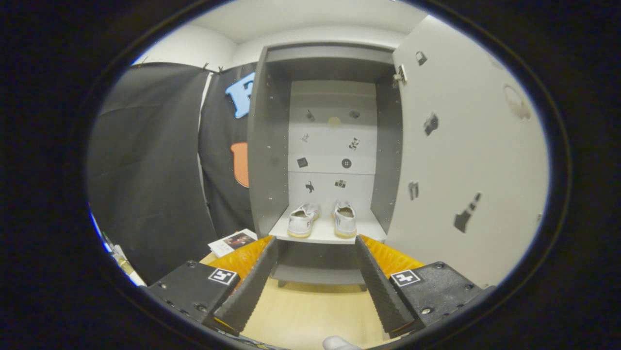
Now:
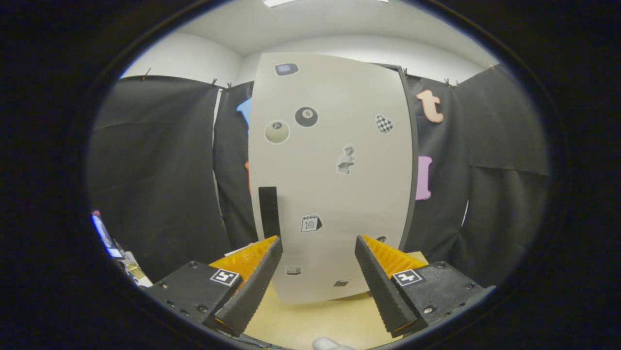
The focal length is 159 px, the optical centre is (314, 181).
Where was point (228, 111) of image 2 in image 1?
[217, 94]
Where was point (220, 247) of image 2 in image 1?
[204, 236]
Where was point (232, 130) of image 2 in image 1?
[219, 112]
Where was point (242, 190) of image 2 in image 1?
[227, 174]
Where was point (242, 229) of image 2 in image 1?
[226, 215]
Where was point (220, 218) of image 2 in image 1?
[205, 205]
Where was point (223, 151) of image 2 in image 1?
[209, 134]
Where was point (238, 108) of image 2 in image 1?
[227, 90]
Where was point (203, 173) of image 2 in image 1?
[187, 157]
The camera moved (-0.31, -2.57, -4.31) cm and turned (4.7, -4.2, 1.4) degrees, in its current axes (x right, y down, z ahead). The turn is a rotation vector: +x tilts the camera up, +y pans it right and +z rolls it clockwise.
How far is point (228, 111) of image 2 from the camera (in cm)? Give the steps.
Same point in image 1: (217, 94)
Lens distortion: too large to triangulate
Depth ~ 95.6 cm
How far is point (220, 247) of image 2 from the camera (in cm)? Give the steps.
Same point in image 1: (204, 236)
Lens distortion: too large to triangulate
Depth ~ 89.9 cm
